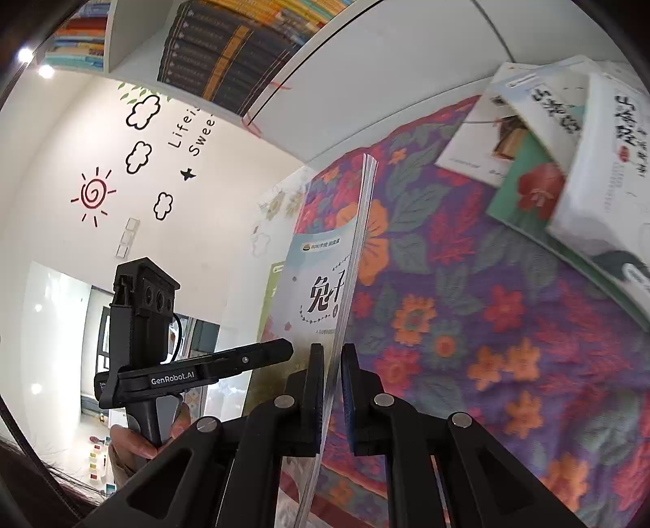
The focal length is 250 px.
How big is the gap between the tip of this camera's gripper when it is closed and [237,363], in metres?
0.07

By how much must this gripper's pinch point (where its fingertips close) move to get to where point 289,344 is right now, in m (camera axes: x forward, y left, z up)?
(0.058, 0.030, -0.007)

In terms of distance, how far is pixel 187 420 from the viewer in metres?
0.18

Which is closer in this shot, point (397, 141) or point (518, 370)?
point (518, 370)

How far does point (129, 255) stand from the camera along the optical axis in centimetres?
111.8

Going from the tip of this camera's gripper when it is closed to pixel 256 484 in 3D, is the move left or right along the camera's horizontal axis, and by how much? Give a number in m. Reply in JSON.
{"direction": "left", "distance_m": 0.018}

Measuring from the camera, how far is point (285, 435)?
0.223ft

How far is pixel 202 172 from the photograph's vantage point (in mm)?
1374

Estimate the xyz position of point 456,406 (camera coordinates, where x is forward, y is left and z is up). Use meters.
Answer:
(0.151, -0.094, -0.087)

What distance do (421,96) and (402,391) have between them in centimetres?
40.5

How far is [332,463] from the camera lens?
0.21m

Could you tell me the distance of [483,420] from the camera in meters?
0.13

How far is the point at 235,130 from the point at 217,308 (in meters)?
1.28

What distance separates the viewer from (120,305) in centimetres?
14.4

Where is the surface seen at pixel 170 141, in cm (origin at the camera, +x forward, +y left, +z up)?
(120.4, 104.5, 97.0)

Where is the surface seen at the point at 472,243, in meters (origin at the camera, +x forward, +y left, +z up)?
(0.180, -0.119, 0.036)

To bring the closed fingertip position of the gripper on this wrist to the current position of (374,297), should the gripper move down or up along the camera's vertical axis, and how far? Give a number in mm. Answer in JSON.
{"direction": "up", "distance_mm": 26}

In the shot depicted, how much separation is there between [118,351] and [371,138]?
437 millimetres

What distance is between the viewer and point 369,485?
6.83 inches

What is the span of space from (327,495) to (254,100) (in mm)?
620

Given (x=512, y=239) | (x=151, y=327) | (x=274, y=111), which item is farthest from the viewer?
(x=274, y=111)

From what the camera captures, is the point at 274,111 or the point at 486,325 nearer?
the point at 486,325

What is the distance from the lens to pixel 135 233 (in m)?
1.14

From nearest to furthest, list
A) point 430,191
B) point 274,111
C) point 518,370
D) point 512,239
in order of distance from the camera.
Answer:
point 518,370 < point 512,239 < point 430,191 < point 274,111

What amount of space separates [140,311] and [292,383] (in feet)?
0.49

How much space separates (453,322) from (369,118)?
1.241ft

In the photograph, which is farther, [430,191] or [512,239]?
[430,191]
